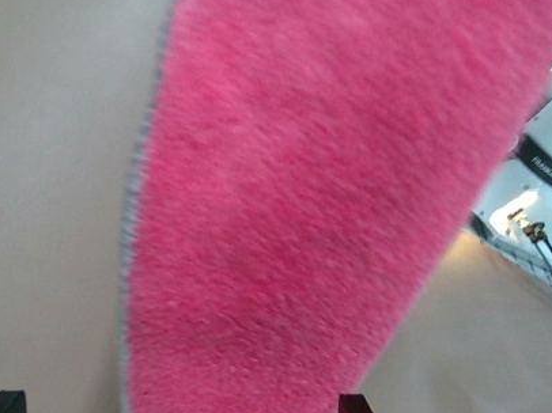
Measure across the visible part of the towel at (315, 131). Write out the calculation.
Real size: about 8.3 cm
Edge pixels: (168, 39), (463, 224)
Size in pixels = sqrt((463 - 168)^2 + (224 - 39)^2) = 348 px
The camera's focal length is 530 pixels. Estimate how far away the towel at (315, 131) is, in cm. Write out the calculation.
Distance from the camera = focal length * real size / size in pixels = 530 * 8.3 / 348 = 12.6 cm
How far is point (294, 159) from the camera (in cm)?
12.8
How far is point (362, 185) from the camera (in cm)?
12.7
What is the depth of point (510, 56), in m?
0.11
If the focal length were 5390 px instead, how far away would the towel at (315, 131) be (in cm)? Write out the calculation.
Distance from the camera = focal length * real size / size in pixels = 5390 * 8.3 / 348 = 128.6 cm
